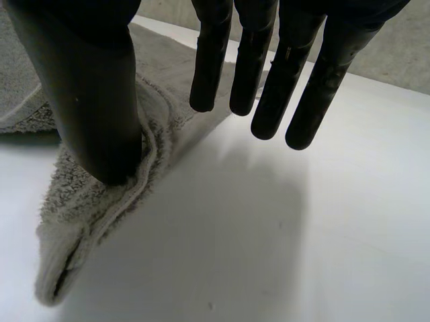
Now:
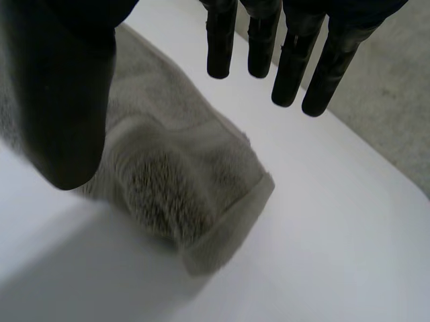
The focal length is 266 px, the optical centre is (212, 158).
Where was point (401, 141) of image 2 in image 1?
[405, 61]
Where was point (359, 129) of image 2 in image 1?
[357, 69]
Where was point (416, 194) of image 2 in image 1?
out of view
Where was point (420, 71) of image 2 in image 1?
out of view
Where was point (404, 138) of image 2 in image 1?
[407, 56]
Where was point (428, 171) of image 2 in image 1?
out of view
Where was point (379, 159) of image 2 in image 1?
[392, 89]
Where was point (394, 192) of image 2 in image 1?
[428, 112]
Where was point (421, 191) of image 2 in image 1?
out of view
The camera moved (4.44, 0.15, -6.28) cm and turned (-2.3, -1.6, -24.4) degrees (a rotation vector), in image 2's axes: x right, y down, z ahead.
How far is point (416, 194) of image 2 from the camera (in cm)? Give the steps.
In image 1: out of view, so can't triangulate
Depth by eye ≈ 57.7 cm
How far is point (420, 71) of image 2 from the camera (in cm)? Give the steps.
In image 1: out of view, so can't triangulate
Depth by eye ≈ 53.7 cm
